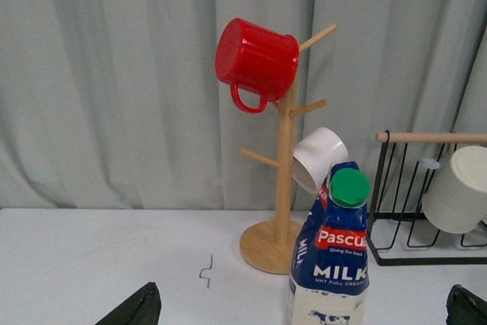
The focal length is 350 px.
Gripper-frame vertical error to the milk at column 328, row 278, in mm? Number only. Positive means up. -127
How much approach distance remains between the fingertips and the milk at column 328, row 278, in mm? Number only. 153
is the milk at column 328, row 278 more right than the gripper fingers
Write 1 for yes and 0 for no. 1
